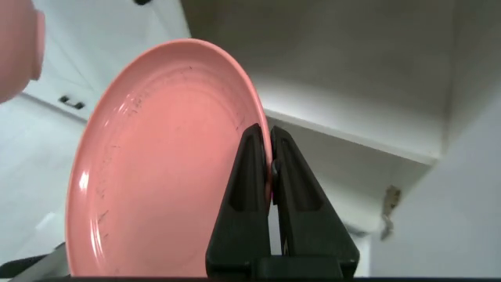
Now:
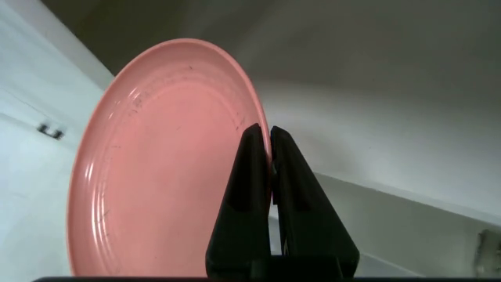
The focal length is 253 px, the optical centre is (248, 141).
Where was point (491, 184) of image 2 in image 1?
[383, 127]
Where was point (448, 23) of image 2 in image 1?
[377, 60]
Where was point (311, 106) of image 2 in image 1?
[305, 90]
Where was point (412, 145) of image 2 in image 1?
[353, 110]
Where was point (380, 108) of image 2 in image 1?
[340, 94]
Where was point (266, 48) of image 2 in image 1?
[280, 58]
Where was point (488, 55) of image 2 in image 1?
[392, 77]
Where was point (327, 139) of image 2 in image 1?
[313, 105]
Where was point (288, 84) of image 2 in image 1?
[293, 78]
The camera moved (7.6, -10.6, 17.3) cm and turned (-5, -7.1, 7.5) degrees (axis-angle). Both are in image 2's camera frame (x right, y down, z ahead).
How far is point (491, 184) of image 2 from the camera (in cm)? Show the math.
Same point in image 1: (383, 127)
Lens distortion: small
With the camera's turn undone = (383, 127) rotated by (5, 7.1, -7.5) degrees = (423, 81)
Disparity in y = 81 − 184 = -103 px
Pixels from centre = 81 − 141 = -60 px
Depth = (focal length × move down − pixels from centre × move ahead) / disparity = (253 × (-10.6) − (-60) × 17.3) / (-103) = (-2681.8 − (-1038)) / (-103) = -1643.8 / (-103) = 16.0 cm
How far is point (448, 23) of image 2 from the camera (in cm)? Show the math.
Same point in image 1: (377, 60)
Lens distortion: small
With the camera's turn undone = (377, 60) rotated by (5, 7.1, -7.5) degrees = (410, 7)
Disparity in x = 410 − 448 = -38 px
Pixels from centre = 410 − 248 = 162 px
Depth = (focal length × move right − pixels from centre × move ahead) / disparity = (253 × 7.6 − 162 × 17.3) / (-38) = (1922.8 − 2802.6) / (-38) = -879.8 / (-38) = 23.2 cm
